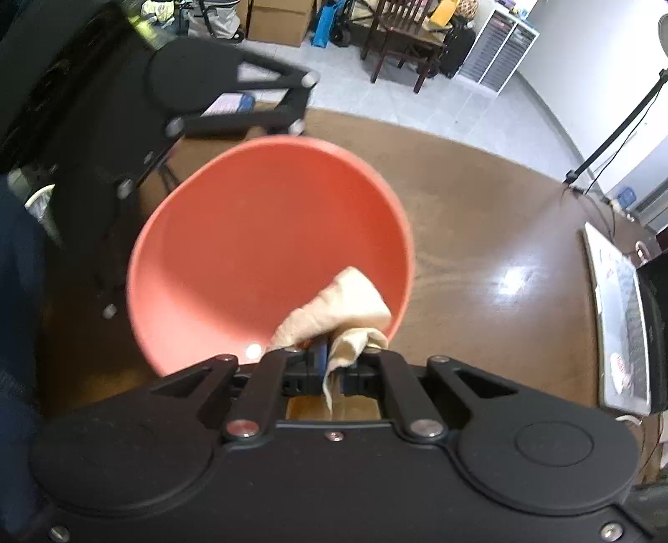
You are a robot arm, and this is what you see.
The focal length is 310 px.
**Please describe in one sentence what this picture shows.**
A black gripper holds a cream-coloured cloth at a large salmon-pink bowl on a brown table, with a laptop to the right and a chair in the background.

**Checking: how far is the wooden table at (479, 233) from the spot at (516, 247)? Reply in plain English.**
In the real scene, the wooden table at (479, 233) and the spot at (516, 247) are separated by 0.072 metres, point to point.

**Estimate how far the spot at (558, 374) lies from the spot at (264, 489) in the physical scene. Reply in plain English.**
The distance from the spot at (264, 489) to the spot at (558, 374) is 0.437 metres.

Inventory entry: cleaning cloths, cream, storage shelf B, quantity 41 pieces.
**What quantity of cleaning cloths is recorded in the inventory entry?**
41 pieces

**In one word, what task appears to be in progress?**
Wiping

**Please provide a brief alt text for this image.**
Gripper holding cloth at a bowl

